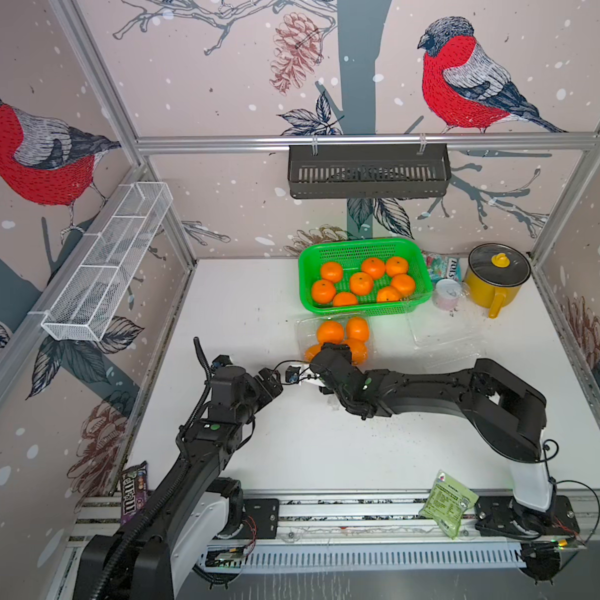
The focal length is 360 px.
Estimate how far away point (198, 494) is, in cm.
53.0
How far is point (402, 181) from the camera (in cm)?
106.1
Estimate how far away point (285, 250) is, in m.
1.254
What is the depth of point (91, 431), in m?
0.805
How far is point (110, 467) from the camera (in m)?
0.862
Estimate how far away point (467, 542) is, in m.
0.728
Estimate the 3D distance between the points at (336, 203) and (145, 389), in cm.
75.7
